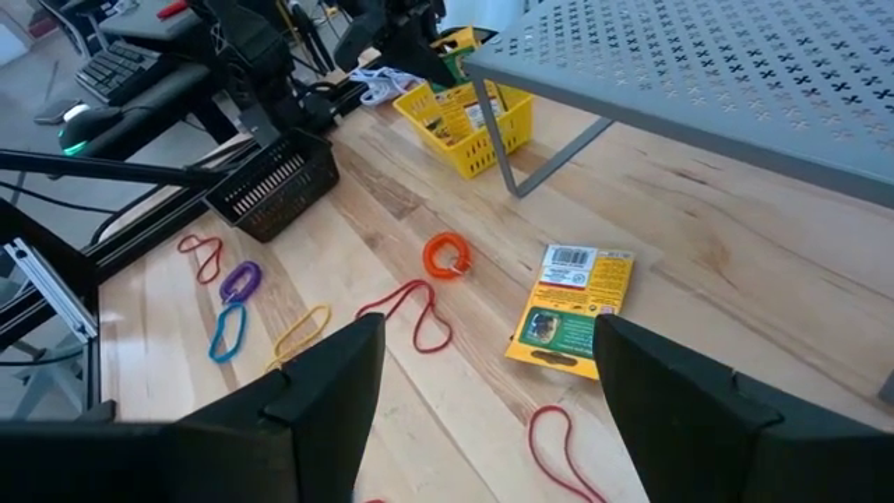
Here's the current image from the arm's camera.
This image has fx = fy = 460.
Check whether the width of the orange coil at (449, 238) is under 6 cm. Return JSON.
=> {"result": true}
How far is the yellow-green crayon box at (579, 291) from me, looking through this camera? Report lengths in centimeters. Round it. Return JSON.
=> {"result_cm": 35}
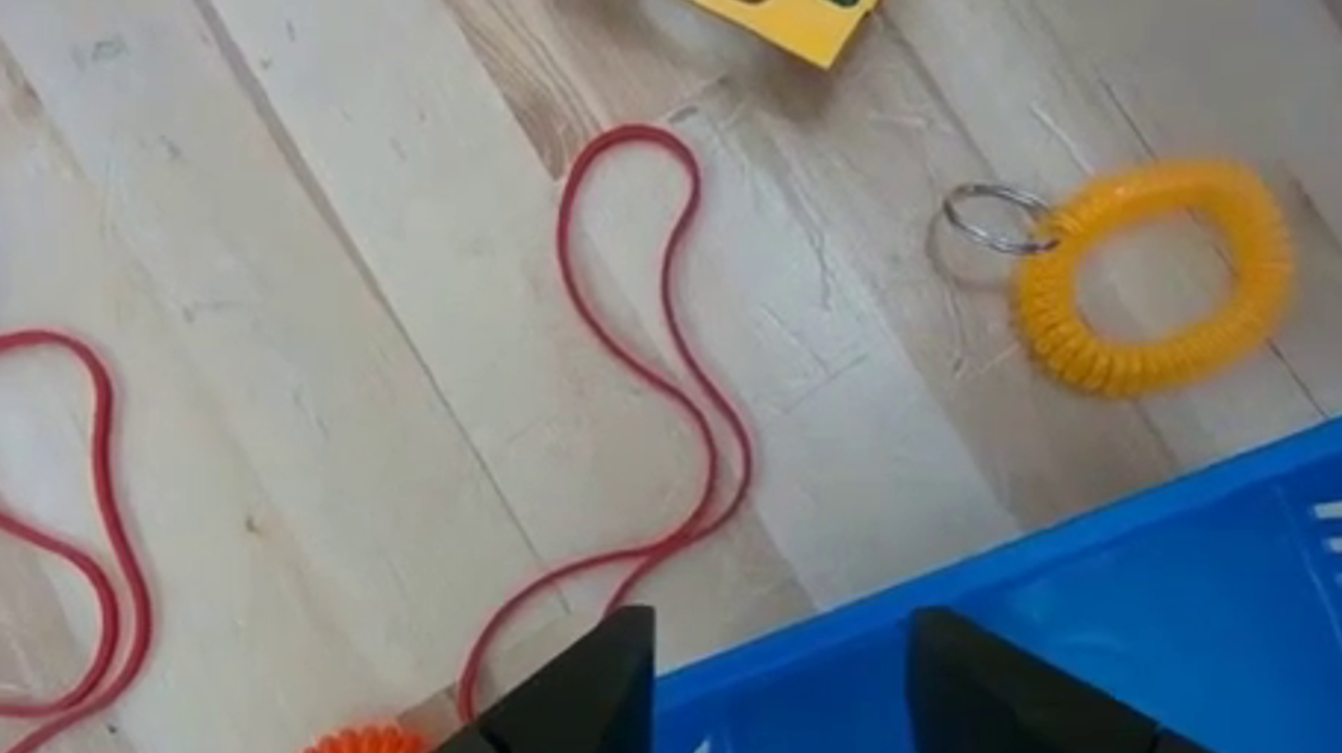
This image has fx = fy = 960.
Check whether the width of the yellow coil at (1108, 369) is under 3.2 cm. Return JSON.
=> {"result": false}
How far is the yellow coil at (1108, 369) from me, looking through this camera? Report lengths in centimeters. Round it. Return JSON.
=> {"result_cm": 19}
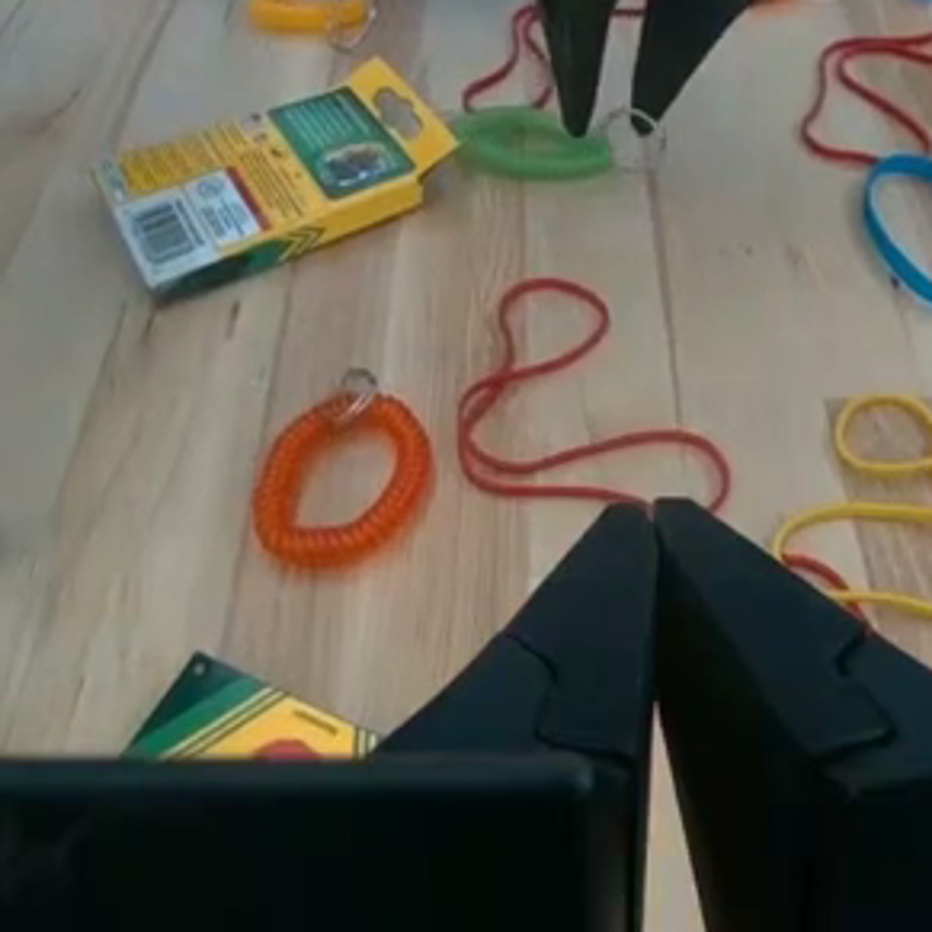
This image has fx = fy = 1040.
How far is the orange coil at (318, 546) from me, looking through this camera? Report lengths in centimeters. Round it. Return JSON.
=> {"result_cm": 27}
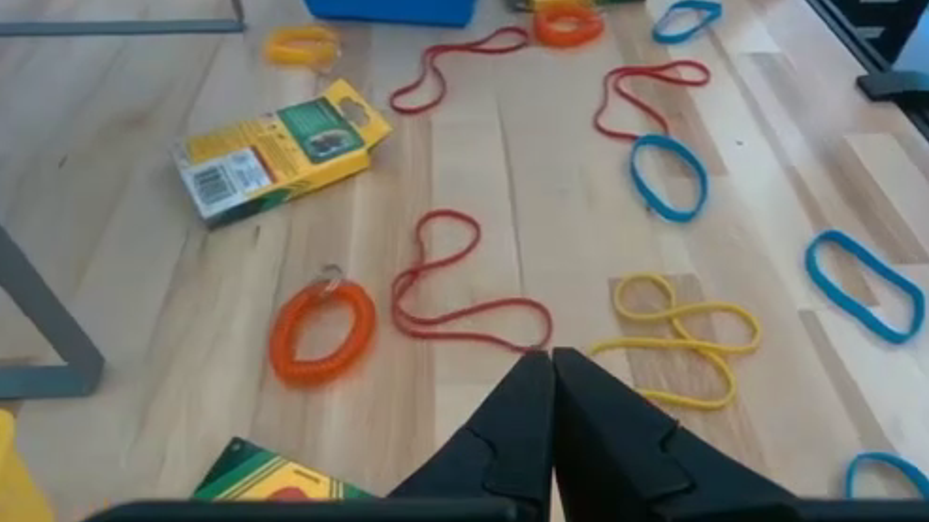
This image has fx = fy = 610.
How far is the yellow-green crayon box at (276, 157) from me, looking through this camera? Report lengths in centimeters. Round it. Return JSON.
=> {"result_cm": 35}
